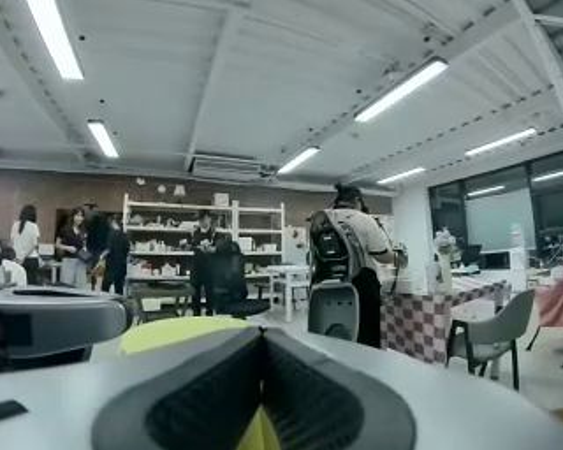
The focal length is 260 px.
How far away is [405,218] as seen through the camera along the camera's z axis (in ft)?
18.044

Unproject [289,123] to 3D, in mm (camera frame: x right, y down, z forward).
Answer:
(128, -1504, 3757)

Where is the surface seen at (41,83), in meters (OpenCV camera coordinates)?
(-2.788, -1.598, 2.121)

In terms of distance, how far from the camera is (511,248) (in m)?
4.173

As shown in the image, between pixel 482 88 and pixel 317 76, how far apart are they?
2.182 metres

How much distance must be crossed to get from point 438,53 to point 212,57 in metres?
2.268

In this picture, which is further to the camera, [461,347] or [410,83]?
[410,83]

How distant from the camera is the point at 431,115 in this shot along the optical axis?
343.2 centimetres

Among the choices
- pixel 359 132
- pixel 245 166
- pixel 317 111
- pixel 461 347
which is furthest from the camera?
pixel 245 166

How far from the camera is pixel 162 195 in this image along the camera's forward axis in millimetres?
4610

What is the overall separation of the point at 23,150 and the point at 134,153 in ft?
7.351

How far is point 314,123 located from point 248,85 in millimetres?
1341

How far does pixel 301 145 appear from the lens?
14.997 feet

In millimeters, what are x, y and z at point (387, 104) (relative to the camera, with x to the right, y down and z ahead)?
(1149, -1262, 2551)

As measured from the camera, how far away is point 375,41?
207.1 cm

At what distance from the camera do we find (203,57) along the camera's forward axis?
88.28 inches

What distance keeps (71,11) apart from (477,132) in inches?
211.49

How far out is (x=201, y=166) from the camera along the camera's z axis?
4654 mm

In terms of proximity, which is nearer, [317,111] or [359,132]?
[317,111]

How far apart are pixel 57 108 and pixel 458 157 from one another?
6537 mm

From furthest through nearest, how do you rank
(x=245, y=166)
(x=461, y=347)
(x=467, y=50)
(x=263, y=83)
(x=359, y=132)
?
(x=245, y=166) > (x=359, y=132) > (x=263, y=83) > (x=467, y=50) > (x=461, y=347)

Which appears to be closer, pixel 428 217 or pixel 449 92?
pixel 449 92

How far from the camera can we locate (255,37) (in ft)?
6.683
